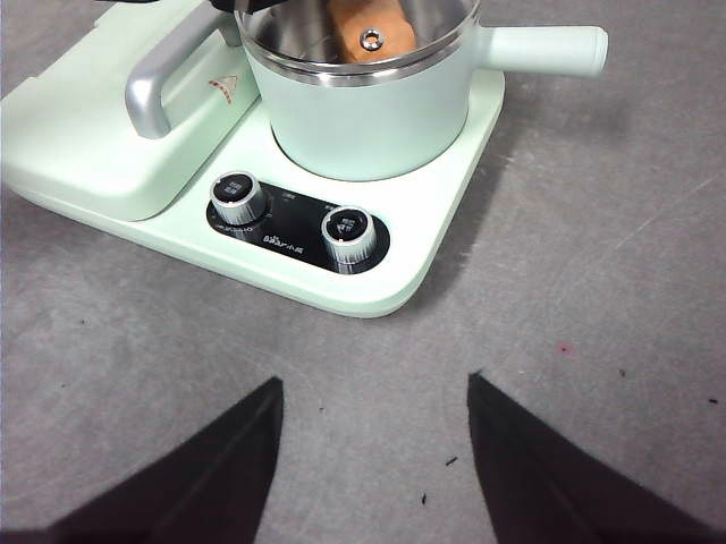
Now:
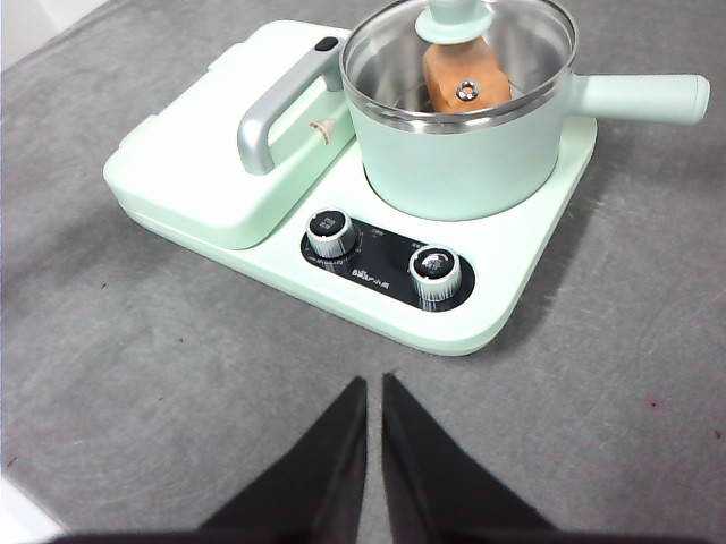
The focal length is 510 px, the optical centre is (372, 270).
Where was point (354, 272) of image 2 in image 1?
[265, 238]
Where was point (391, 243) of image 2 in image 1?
[303, 206]
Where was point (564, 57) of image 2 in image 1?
[468, 7]
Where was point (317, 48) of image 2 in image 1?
[209, 1]
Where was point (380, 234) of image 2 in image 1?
[291, 197]
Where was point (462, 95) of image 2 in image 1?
[366, 45]
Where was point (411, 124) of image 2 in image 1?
[316, 76]
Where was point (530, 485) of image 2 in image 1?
[451, 436]
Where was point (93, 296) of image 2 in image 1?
out of view
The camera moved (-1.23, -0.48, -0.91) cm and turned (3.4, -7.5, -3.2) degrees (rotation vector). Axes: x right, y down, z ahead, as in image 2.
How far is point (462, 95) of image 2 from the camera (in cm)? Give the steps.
Same point in image 1: (366, 45)
Lens distortion: small
Without the rotation = (366, 45) rotated by (-3.4, 7.5, 3.2) degrees = (444, 80)
Disparity in x = 444 − 462 = -18 px
Pixels from centre = 444 − 372 = 72 px
Depth = (focal length × move right − pixels from centre × move ahead) / disparity = (510 × (-1.23) − 72 × (-0.91)) / (-18) = (-627.3 − (-65.52)) / (-18) = -561.78 / (-18) = 31.2 cm
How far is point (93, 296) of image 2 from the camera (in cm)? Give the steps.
Same point in image 1: out of view, so can't triangulate
Depth ≈ 46.4 cm
